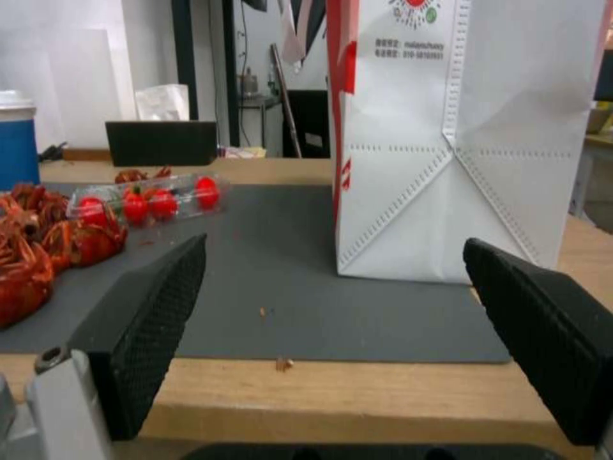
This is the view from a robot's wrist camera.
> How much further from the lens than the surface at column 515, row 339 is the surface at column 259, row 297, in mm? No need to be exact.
The surface at column 259, row 297 is farther from the camera than the surface at column 515, row 339 by 185 mm.
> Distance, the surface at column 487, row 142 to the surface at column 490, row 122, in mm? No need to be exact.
Measured point to point, the surface at column 487, row 142 and the surface at column 490, row 122 are 12 mm apart.
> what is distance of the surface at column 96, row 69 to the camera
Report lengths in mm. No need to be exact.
The z-distance from the camera to the surface at column 96, row 69 is 725 mm.
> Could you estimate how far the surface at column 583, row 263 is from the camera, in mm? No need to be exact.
Seen from the camera, the surface at column 583, row 263 lies at a depth of 337 mm.
